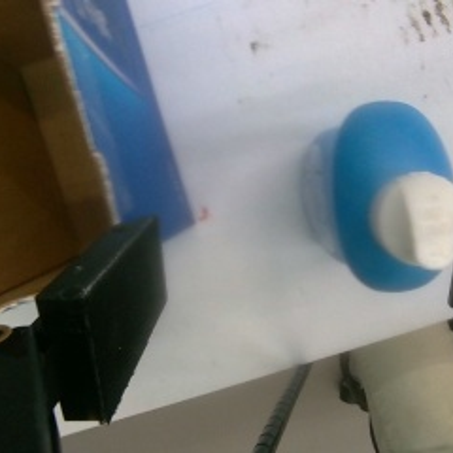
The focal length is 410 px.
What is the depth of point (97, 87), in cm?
18.4
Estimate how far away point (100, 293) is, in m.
0.073
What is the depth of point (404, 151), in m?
0.163
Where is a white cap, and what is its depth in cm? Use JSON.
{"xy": [419, 212], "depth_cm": 13.7}
